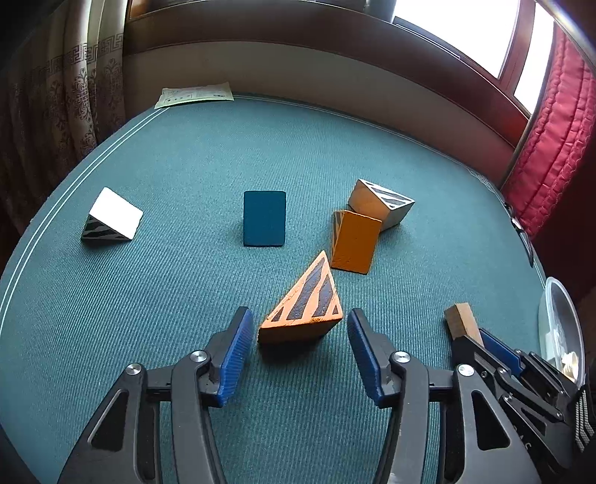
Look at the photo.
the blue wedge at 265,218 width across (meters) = 0.030
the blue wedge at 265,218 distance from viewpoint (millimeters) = 157
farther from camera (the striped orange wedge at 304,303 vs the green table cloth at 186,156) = green table cloth
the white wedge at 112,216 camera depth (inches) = 5.0
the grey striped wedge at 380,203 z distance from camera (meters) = 0.175
